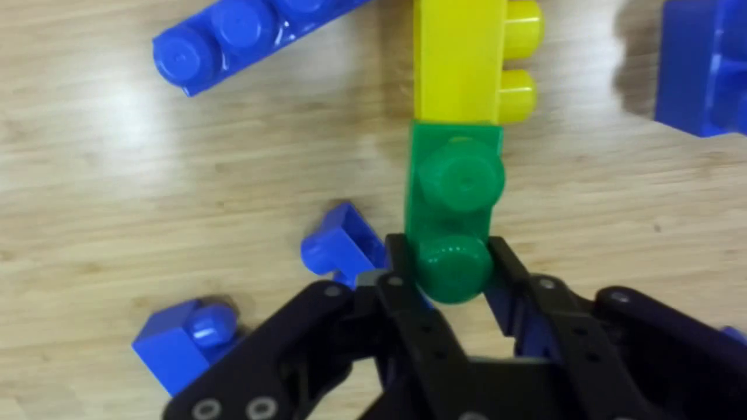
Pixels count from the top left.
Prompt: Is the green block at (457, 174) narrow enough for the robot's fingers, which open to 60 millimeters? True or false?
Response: true

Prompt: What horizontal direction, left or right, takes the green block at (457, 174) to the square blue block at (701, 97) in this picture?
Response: right

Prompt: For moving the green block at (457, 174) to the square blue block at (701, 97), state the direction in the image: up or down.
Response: up

